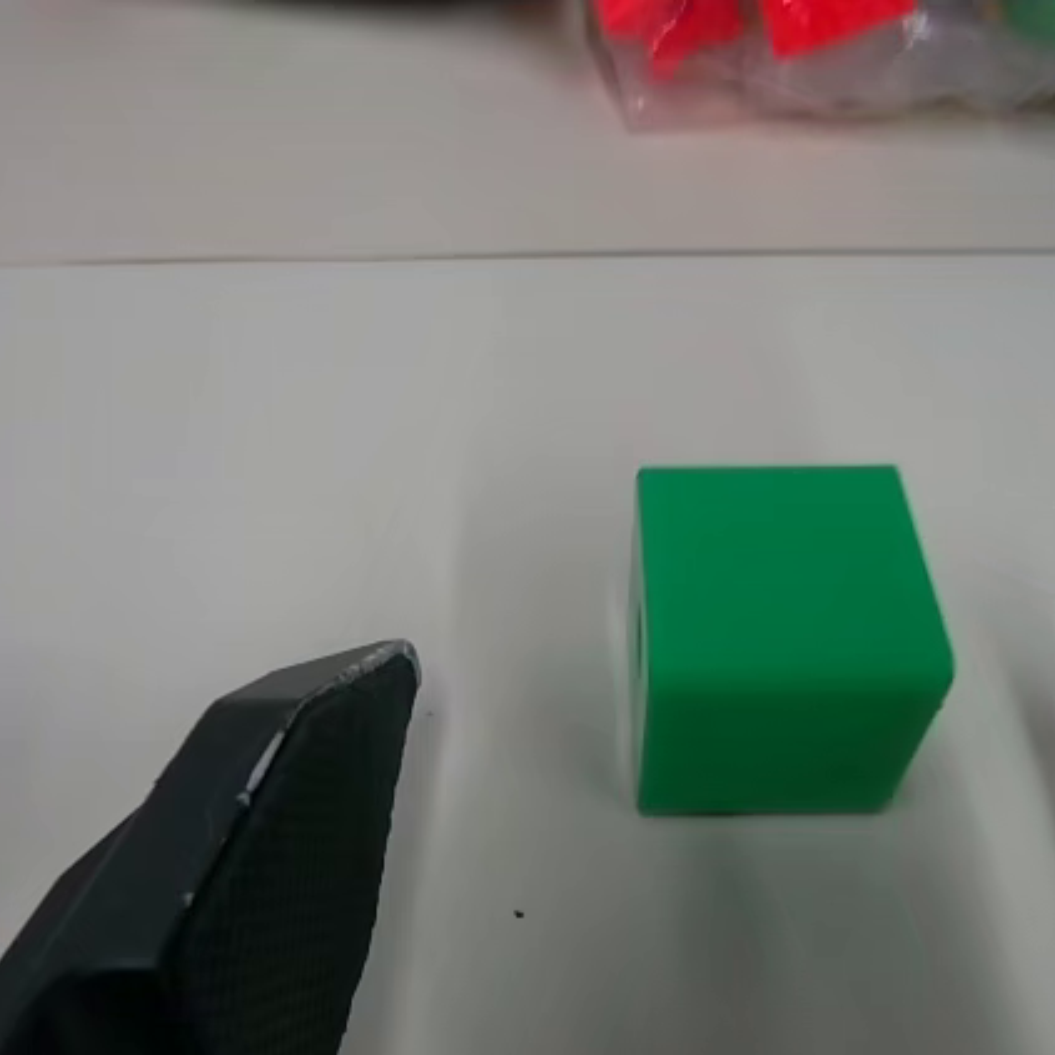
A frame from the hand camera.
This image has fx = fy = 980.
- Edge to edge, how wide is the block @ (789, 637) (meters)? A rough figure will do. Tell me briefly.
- The physical width of the block @ (789, 637) comes out to 0.03m.
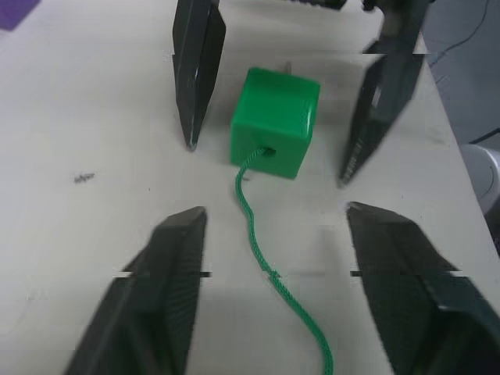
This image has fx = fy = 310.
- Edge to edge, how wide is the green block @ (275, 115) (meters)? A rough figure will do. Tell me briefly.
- The physical width of the green block @ (275, 115) comes out to 0.03m.
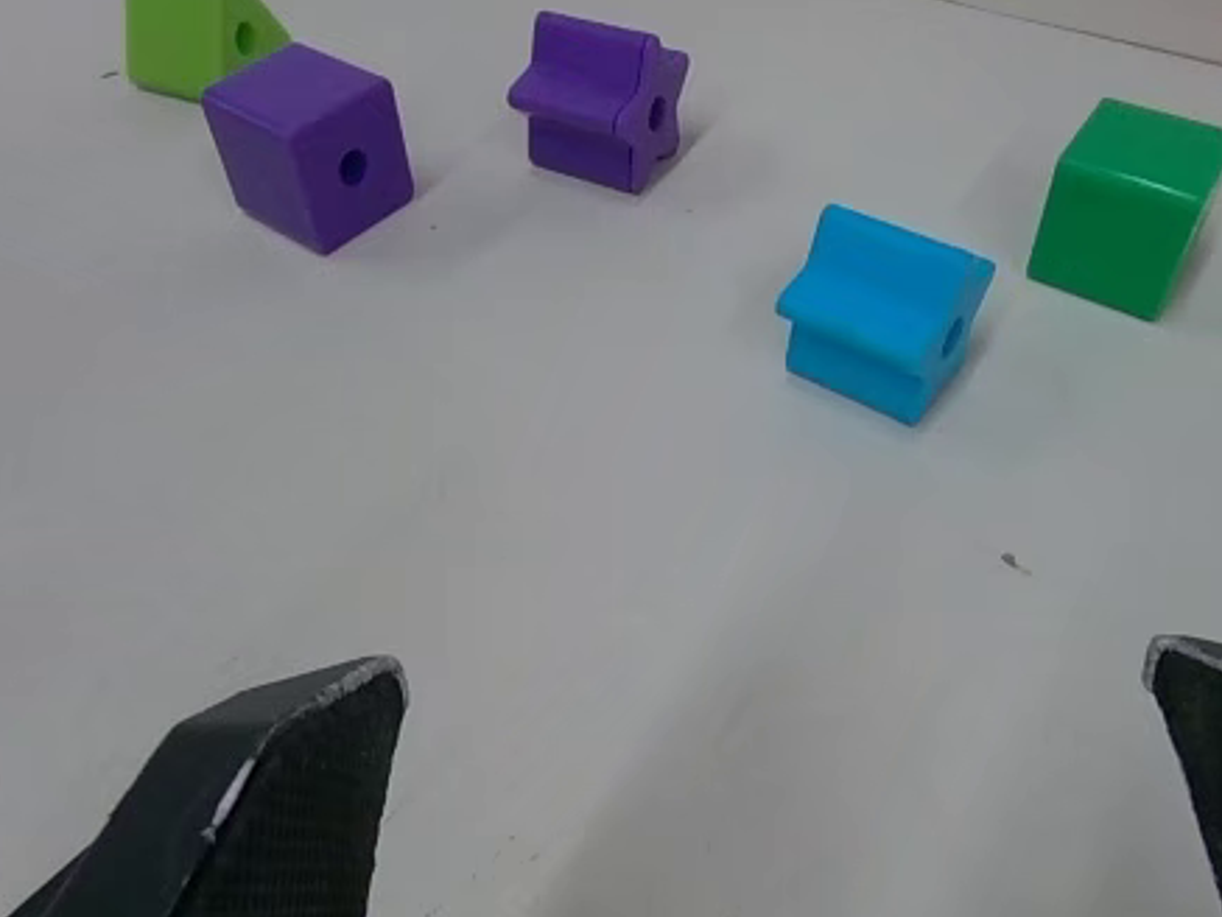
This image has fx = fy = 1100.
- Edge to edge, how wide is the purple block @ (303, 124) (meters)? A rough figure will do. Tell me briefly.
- The physical width of the purple block @ (303, 124) comes out to 0.04m.
